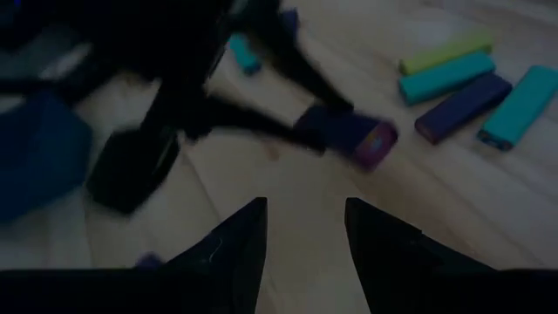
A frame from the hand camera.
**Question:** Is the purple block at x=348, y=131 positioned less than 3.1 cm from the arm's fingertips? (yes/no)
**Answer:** No.

